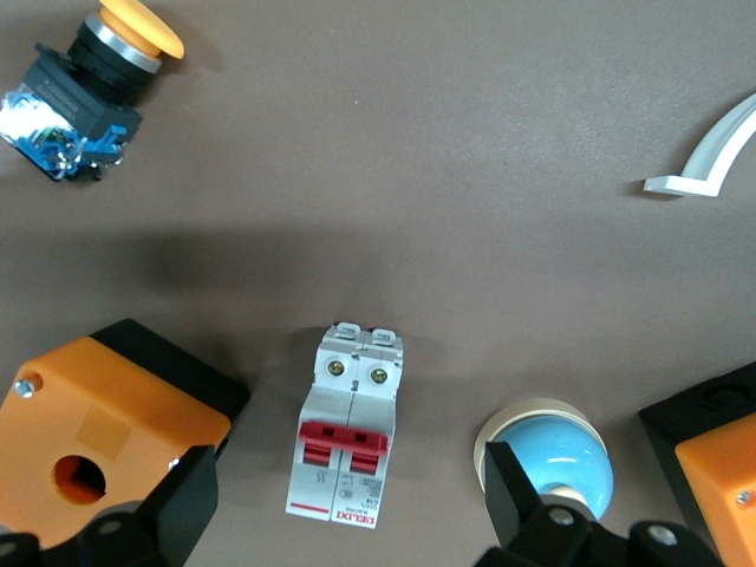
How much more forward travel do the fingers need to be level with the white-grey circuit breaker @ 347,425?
0.5 cm or so.
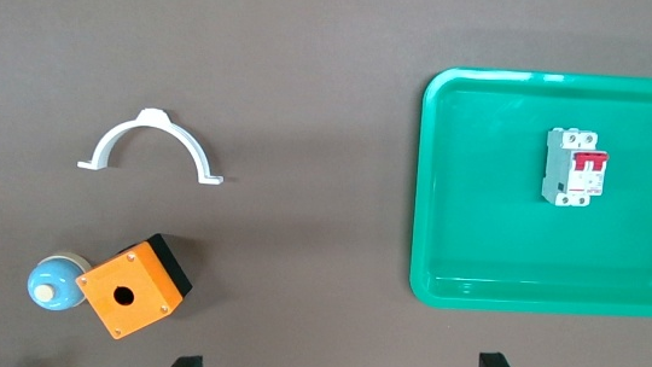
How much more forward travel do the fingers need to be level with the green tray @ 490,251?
37.1 cm or so.
